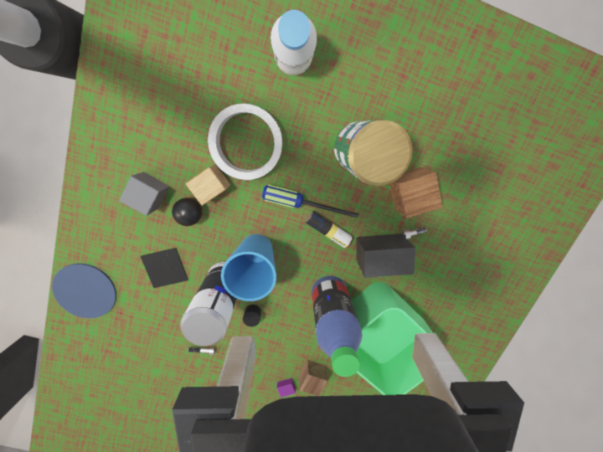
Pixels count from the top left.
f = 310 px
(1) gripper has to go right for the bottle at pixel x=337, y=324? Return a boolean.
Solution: True
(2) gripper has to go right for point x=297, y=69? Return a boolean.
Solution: False
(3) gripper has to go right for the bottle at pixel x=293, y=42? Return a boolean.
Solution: False
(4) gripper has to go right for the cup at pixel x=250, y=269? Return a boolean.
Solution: False
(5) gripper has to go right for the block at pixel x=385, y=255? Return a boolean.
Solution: True
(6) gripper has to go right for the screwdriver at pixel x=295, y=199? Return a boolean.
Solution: False
